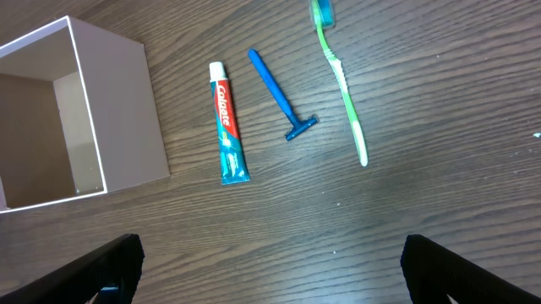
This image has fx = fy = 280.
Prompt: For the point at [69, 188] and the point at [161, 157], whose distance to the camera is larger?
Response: The point at [69, 188].

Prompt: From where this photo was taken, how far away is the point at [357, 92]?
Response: About 11.6 in.

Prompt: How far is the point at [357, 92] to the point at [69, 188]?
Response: About 17.3 in.

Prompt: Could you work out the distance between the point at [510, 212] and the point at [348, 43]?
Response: About 9.1 in.

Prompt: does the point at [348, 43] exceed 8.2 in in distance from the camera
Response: Yes.

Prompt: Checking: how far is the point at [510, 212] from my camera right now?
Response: About 10.3 in.

